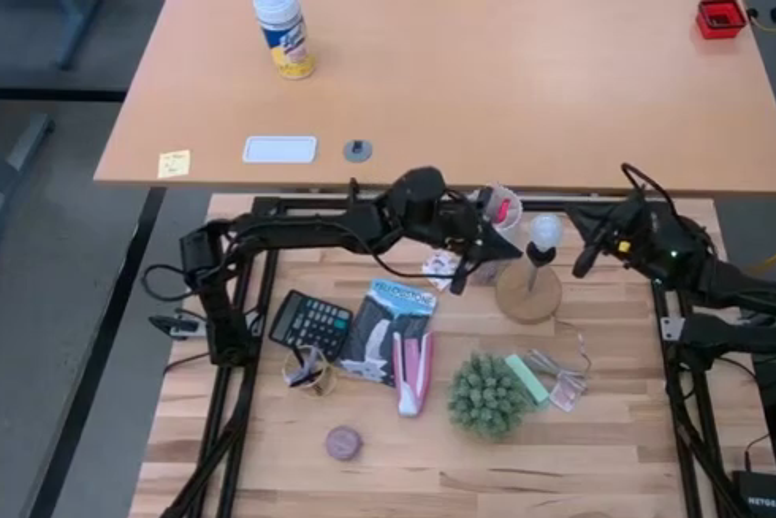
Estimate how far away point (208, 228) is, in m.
0.729
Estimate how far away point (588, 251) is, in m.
0.795
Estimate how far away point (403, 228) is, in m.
0.765
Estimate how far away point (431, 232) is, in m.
0.803
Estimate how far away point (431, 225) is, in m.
0.802
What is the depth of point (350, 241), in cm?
77.4
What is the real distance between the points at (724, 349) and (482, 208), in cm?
50.3
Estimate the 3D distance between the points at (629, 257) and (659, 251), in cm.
6.7
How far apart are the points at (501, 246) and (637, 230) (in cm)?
21.6
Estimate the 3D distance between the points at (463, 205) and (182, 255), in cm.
40.7
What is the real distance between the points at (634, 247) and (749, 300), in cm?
18.3
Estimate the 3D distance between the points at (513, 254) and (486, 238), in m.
0.051
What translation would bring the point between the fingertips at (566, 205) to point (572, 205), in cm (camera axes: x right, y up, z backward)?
0.9, -0.1, 0.9
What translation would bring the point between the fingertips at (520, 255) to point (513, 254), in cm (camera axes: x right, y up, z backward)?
-1.1, 0.2, 0.8
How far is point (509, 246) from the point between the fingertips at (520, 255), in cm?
2.6
